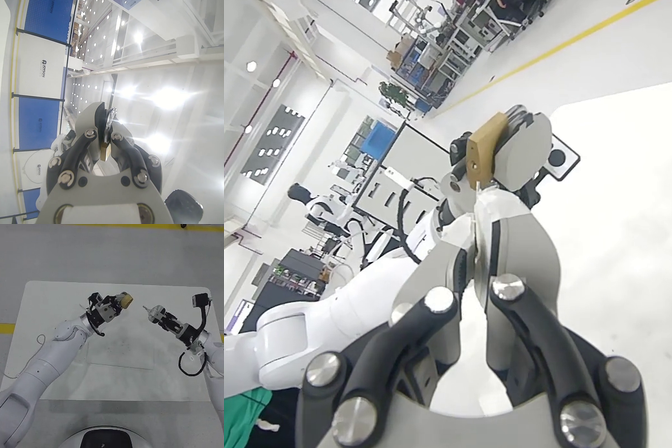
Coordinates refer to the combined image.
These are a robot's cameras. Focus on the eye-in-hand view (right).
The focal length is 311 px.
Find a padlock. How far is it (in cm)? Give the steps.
Location: (484, 148)
Edges: (471, 189), (492, 116)
Apparent span = √((492 − 471)² + (189 − 116)²) = 76 px
True span ≈ 5.1 cm
Distance = focal length × true span / apparent span = 311 × 5.1 / 76 = 20.9 cm
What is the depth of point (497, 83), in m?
4.27
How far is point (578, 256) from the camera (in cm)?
46.6
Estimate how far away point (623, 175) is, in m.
0.47
